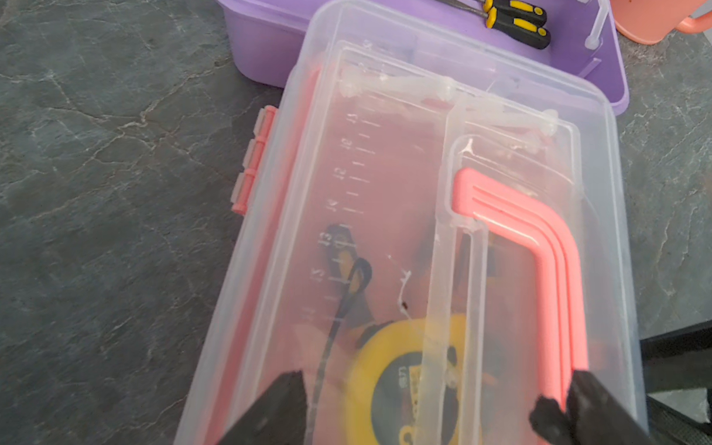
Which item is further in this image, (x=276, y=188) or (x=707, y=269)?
(x=707, y=269)

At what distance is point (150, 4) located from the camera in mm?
272

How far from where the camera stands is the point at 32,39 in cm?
25.4

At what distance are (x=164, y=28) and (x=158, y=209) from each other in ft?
0.379

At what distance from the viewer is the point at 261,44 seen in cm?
22.5

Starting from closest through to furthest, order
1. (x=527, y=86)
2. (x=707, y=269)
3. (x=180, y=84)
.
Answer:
(x=527, y=86)
(x=180, y=84)
(x=707, y=269)

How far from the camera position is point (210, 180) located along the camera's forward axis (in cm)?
24.9

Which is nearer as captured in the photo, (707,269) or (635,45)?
(707,269)

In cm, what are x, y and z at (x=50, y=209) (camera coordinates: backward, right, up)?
(-23.3, -15.3, 0.9)

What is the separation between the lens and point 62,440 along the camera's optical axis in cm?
21.0

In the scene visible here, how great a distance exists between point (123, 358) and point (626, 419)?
22.0 cm

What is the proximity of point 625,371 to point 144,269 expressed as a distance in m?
0.227

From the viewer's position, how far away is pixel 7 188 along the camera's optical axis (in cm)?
23.2

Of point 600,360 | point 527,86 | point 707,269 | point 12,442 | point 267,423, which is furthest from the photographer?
point 707,269

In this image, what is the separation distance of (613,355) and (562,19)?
0.941 ft

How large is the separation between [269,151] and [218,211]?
121 mm

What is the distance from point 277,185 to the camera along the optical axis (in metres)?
0.134

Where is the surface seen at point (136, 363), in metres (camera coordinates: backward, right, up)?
(-0.221, -0.103, -0.061)

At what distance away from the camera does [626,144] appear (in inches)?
12.37

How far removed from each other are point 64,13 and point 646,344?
1.156 ft

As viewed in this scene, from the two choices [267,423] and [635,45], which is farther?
[635,45]

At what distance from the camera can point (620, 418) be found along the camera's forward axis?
7.3 centimetres

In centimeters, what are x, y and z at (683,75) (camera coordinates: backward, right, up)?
(-35.9, 35.5, 14.8)
